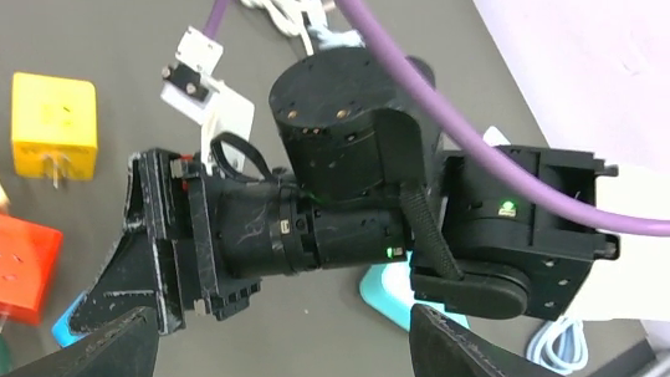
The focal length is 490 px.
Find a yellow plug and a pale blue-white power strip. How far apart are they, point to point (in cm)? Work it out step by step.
Yellow plug: pixel (55, 123), depth ≈ 36.7 cm
Pale blue-white power strip: pixel (387, 291), depth ≈ 45.8 cm
Difference in the image plane ≈ 30.3 cm
Depth difference = 45.8 − 36.7 = 9.1 cm
Straight-line distance = √(difference in the image plane² + depth difference²) = √(30.3² + 9.1²) = 31.6 cm
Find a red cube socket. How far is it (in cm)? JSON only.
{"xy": [0, 269], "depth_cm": 32.0}
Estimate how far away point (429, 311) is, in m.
0.14
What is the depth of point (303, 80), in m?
0.22
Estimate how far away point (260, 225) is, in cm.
27.1
